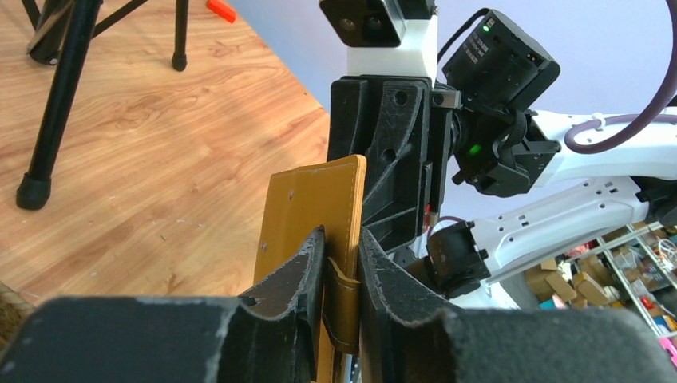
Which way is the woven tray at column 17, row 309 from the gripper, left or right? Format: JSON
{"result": "left"}

